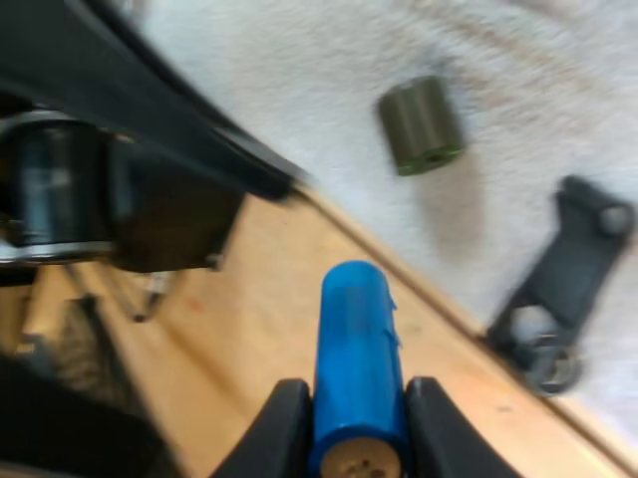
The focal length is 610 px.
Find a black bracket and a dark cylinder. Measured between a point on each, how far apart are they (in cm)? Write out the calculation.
Black bracket: at (563, 290), depth ≈ 28.7 cm
Dark cylinder: at (421, 123), depth ≈ 31.5 cm
Gap across the image ≈ 10.5 cm
Depth gap = 31.5 - 28.7 = 2.8 cm
Straight-line distance = √(gap across the image² + depth gap²) = √(10.5² + 2.8²) = 10.9 cm
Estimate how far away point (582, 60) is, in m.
0.290
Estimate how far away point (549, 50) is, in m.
0.300
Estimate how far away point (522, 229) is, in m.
0.313
